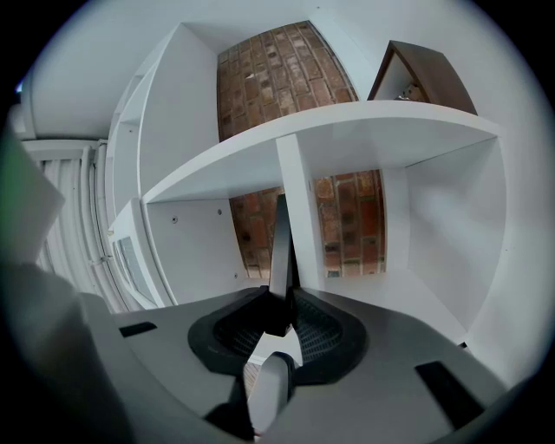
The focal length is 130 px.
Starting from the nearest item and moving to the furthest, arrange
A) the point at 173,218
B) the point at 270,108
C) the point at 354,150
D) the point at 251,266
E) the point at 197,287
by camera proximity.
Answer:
the point at 354,150 < the point at 173,218 < the point at 197,287 < the point at 270,108 < the point at 251,266

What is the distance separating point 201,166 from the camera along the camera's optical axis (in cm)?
10.9

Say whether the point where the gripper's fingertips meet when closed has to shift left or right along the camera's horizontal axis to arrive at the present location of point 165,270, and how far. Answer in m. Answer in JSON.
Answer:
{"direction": "left", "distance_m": 0.192}

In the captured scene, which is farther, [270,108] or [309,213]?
[270,108]

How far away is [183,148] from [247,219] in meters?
0.293

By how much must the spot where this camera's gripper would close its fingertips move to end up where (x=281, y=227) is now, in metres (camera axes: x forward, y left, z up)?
(0.007, -0.009, 0.048)

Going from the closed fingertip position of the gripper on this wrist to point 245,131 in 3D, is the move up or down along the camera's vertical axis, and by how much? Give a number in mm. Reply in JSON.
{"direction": "up", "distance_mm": 124}

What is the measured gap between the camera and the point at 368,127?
0.248 feet

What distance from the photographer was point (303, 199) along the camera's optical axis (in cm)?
8.7

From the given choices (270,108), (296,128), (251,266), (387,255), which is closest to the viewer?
(296,128)

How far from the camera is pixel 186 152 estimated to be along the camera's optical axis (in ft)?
0.840

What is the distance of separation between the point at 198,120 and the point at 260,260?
1.651ft

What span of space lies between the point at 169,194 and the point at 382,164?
1.206 ft

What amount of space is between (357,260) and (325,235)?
0.137m

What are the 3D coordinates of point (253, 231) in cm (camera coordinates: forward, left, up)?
(46.1, 9.3, -3.7)

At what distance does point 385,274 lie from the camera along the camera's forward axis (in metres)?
0.271

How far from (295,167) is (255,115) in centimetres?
46.0

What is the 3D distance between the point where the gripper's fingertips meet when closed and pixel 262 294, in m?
0.013

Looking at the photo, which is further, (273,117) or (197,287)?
(273,117)

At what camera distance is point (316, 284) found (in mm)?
96

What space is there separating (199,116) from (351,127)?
425 mm

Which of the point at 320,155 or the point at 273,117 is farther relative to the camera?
the point at 273,117

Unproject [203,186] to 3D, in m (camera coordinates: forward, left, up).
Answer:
(0.177, 0.114, 0.052)

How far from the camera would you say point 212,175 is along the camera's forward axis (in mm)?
139

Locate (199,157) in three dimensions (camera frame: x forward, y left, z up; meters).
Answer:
(0.108, 0.078, 0.062)

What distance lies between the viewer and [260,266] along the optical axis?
48.1cm

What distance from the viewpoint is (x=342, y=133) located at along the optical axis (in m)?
0.087
